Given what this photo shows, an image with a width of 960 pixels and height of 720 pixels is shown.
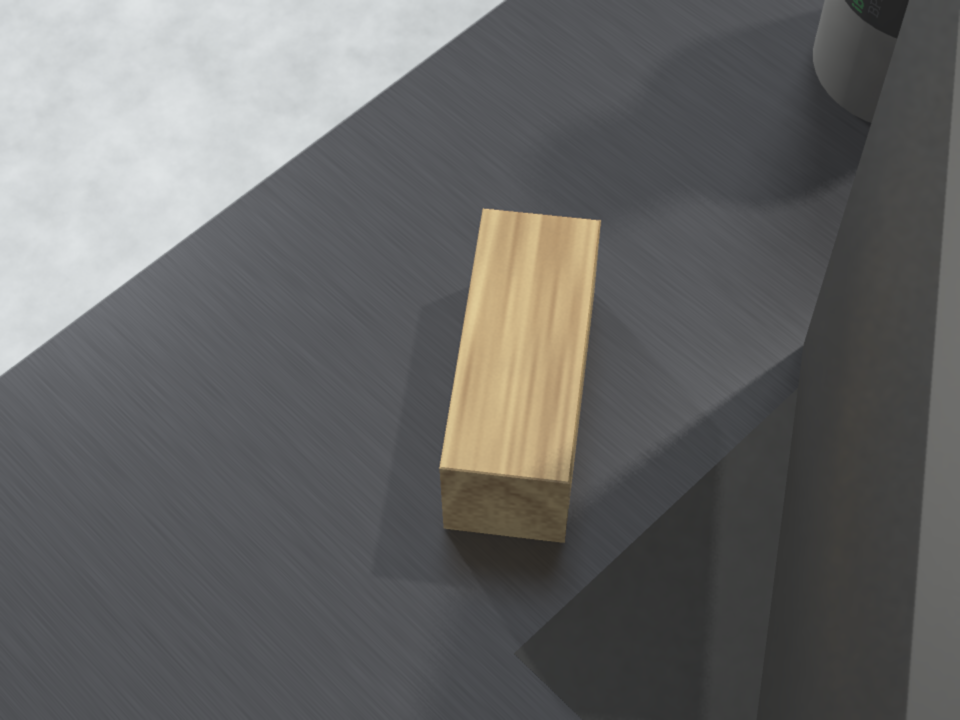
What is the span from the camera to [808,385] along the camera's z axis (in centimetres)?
43.8

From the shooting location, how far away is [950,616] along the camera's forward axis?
217mm

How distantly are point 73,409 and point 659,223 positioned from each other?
18.8 centimetres

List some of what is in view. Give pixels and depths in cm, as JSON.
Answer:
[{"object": "block", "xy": [520, 376], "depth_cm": 43.2}]

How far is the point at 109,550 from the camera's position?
0.447 meters

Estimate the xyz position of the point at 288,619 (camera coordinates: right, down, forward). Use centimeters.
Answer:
(-5.2, 7.1, 43.6)

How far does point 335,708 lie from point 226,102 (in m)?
1.001

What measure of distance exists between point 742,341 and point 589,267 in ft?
0.198

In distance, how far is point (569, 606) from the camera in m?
0.437

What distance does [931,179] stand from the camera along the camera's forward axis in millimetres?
273

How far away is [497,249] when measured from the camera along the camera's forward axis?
454 mm

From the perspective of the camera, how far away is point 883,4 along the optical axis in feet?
1.582

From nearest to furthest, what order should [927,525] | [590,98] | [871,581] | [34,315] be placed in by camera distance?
[927,525] < [871,581] < [590,98] < [34,315]

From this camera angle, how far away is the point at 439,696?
1.391 feet

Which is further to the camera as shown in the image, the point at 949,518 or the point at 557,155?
the point at 557,155

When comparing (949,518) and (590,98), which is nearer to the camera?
(949,518)

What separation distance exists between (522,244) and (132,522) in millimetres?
135

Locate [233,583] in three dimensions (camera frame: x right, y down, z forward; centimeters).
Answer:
(-6.8, 6.2, 44.1)
